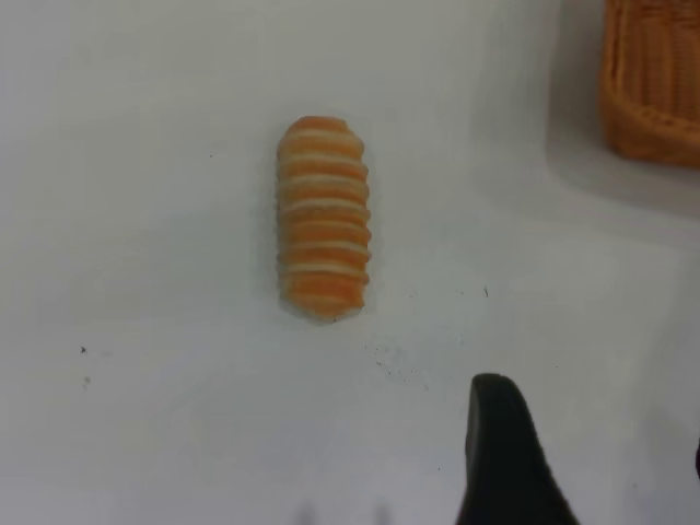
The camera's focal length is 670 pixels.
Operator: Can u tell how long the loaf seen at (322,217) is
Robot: 13.7 cm
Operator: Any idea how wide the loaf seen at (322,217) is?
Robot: 5.9 cm
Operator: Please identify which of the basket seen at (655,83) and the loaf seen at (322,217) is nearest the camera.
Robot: the loaf
